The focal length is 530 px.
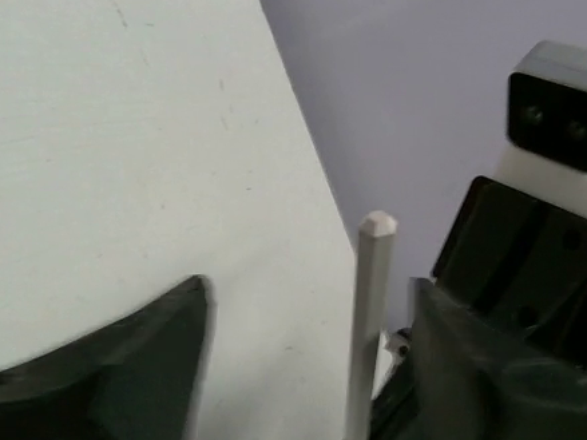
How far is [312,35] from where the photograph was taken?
2.363 ft

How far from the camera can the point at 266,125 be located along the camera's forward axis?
1.949 feet

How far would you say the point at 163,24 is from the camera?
0.48m

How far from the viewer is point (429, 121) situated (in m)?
0.69

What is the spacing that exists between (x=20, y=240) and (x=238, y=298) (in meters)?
0.20

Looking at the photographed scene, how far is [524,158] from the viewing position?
206mm

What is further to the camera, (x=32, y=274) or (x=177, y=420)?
(x=32, y=274)

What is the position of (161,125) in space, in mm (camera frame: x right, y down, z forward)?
(-108, -78, 441)

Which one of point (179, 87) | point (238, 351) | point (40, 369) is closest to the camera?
point (40, 369)

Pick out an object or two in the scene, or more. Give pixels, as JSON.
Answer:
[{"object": "chopstick", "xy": [364, 344]}]

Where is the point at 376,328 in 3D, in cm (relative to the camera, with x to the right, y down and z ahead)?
(2.2, 2.8, 13.5)

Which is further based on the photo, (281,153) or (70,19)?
(281,153)

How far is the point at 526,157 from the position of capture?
20.6 centimetres

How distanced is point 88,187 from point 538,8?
54.2cm

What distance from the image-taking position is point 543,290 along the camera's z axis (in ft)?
0.61

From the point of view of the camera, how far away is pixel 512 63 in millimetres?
630

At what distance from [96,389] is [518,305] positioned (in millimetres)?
154

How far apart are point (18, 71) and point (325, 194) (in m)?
0.41
